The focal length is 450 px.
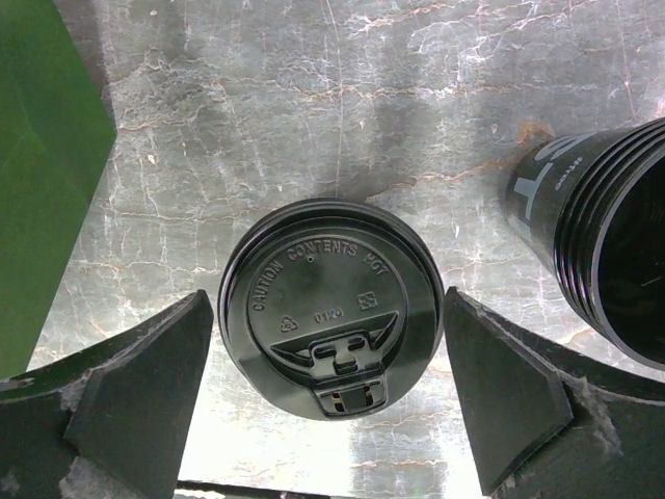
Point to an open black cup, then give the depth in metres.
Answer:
(663,240), 0.215 metres

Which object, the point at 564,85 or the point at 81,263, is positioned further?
the point at 81,263

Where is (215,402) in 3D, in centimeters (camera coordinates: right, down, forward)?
(-7.8, 10.2, 29.9)

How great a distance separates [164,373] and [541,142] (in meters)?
0.229

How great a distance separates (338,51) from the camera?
0.235m

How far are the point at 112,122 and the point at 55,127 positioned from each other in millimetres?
50

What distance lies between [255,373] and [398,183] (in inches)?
5.35

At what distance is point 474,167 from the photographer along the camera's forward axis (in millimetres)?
253

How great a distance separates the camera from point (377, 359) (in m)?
0.172

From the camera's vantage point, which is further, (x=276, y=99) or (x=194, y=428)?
(x=194, y=428)

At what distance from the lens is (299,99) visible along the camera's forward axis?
9.52 inches

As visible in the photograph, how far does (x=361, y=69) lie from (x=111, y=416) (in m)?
0.208

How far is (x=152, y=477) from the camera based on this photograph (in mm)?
100

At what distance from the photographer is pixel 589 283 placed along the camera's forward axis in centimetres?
14.8

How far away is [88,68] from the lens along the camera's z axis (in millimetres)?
237

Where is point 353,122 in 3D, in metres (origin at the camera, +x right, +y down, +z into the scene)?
(0.012, -0.069, 0.245)

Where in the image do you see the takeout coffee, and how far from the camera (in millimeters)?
(331,307), 165 millimeters

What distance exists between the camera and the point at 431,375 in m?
0.293

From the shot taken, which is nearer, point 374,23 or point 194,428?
point 374,23
